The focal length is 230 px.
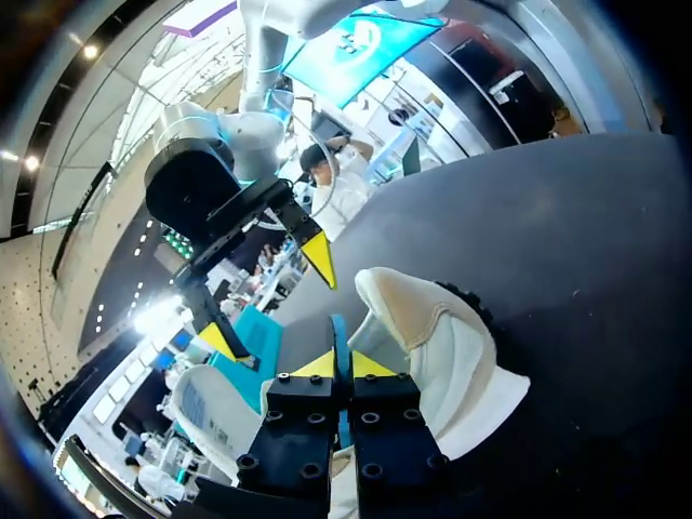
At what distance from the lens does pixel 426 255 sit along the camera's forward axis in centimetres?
31.2

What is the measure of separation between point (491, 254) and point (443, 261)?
7.3 cm

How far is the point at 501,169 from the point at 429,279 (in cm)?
21.3

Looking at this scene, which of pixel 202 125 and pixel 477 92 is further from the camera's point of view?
pixel 477 92

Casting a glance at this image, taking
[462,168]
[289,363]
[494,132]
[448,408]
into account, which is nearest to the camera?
[448,408]

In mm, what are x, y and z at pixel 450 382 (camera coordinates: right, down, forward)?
(45, 50, 81)

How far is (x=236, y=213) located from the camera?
0.171m

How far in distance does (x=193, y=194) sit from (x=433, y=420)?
8.21 inches

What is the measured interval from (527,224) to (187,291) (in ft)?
1.076

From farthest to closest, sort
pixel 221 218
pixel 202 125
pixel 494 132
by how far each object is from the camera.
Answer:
pixel 494 132, pixel 202 125, pixel 221 218

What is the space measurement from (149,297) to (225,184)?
705.4 cm

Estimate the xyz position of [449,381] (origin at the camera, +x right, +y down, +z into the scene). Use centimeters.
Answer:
(4.5, 4.9, 8.1)

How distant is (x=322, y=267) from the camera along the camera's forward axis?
0.505ft

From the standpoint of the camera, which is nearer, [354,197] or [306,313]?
[306,313]

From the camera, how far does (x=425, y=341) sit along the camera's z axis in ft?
0.274

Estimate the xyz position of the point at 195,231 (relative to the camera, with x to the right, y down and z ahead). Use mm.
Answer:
(-129, -28, 166)

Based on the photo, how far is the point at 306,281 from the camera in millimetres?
880

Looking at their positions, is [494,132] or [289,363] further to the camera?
[494,132]

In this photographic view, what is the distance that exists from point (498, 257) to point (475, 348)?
0.147 metres

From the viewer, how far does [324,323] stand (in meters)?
0.454

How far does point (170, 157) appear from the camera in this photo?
10.8 centimetres

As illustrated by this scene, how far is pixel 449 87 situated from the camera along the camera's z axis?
120.2 cm

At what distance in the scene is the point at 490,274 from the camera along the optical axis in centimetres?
18.9
